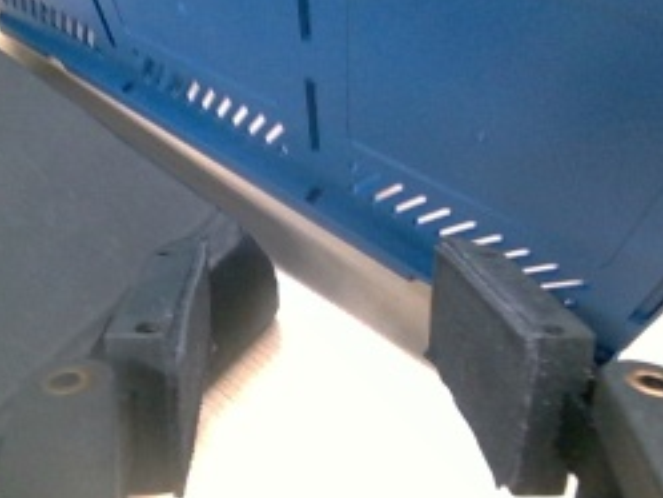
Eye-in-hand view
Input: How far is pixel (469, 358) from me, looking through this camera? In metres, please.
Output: Somewhere near 0.091 metres.
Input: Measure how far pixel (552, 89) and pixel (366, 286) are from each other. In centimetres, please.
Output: That's roughly 7.5 centimetres.
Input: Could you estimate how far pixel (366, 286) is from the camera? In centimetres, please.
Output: The camera is 15.7 centimetres from pixel (366, 286).
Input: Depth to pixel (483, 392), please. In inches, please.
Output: Around 3.4 inches.
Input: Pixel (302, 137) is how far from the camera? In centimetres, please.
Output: Roughly 15.2 centimetres.
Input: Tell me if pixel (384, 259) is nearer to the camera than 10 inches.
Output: yes
